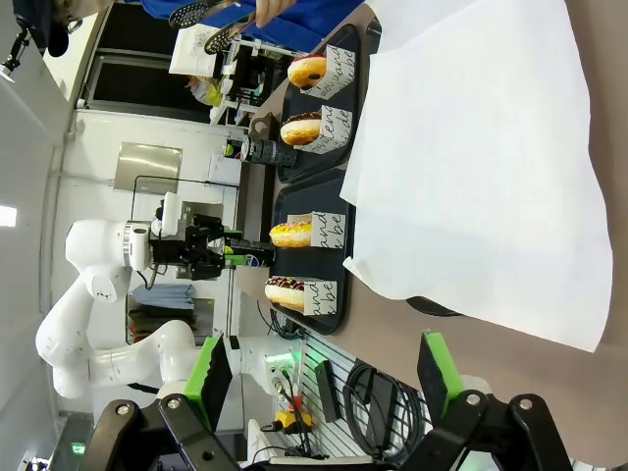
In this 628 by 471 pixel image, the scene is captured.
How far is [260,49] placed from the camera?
9.630 feet

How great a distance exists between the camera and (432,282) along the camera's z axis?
339mm

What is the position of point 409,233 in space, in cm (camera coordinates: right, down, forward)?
(10.5, -1.1, 38.5)

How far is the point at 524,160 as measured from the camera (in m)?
0.255

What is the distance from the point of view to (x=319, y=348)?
35.41 inches

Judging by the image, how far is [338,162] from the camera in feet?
1.884

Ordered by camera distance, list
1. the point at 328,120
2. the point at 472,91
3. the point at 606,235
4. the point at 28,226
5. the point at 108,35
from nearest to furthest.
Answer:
the point at 606,235 → the point at 472,91 → the point at 328,120 → the point at 28,226 → the point at 108,35

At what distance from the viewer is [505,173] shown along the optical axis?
10.73 inches

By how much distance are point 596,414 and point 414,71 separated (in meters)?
0.394

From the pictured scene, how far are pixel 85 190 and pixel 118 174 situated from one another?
43.1 centimetres

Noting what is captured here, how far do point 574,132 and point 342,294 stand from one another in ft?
1.234

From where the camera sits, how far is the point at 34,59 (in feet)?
6.971

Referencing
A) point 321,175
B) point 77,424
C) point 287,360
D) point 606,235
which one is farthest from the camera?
point 77,424

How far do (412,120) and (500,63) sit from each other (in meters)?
0.125

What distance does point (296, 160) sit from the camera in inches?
28.68

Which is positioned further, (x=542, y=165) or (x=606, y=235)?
(x=542, y=165)

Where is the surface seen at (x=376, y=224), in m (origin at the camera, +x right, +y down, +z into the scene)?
(0.074, -0.022, 0.424)

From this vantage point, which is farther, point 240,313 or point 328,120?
point 240,313

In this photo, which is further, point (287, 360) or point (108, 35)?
point (108, 35)

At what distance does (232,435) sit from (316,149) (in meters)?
3.766

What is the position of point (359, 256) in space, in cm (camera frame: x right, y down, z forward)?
(5.6, 1.7, 43.7)

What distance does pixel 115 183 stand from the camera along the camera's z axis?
3.535 meters

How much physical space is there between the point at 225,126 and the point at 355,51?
378.8cm
